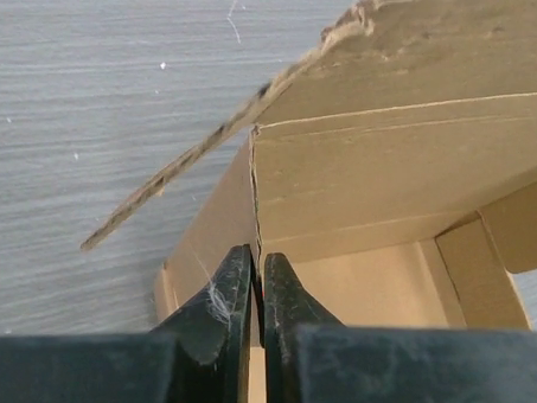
How deep is the cardboard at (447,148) relative to the fingertips, in the gripper's pointing direction? (in millimeters) A rough figure will do.

~72mm.

Which side of the fingers is the cardboard on, and how far over? (in millimeters) A rough figure will do.

Right by 87mm.

